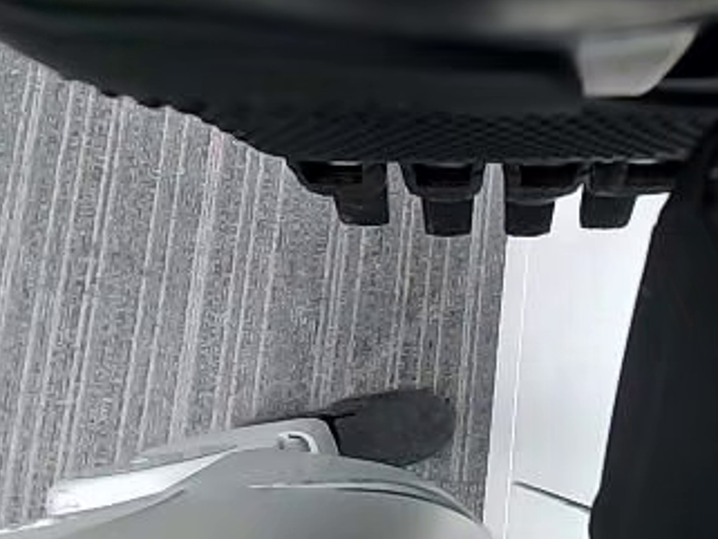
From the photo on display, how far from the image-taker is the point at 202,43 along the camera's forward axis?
59 mm

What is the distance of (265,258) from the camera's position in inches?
24.53

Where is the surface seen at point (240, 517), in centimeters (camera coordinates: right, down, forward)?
(-1.4, 3.1, 8.4)

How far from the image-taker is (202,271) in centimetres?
61.8

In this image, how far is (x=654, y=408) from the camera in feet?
0.184

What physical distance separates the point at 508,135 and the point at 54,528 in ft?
0.343

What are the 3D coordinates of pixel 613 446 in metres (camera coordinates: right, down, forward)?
(0.027, 0.019, 0.067)

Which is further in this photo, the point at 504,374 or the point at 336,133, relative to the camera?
the point at 504,374

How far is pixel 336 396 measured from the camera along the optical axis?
0.607m

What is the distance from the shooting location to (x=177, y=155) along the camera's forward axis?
2.083ft

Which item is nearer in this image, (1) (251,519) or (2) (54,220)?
(1) (251,519)

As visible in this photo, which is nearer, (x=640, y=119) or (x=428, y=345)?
(x=640, y=119)

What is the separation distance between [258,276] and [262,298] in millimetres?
20

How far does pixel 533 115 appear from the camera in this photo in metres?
0.062

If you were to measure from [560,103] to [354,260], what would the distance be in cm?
57.0

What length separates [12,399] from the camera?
0.595 meters

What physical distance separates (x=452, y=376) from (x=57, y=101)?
0.418 m
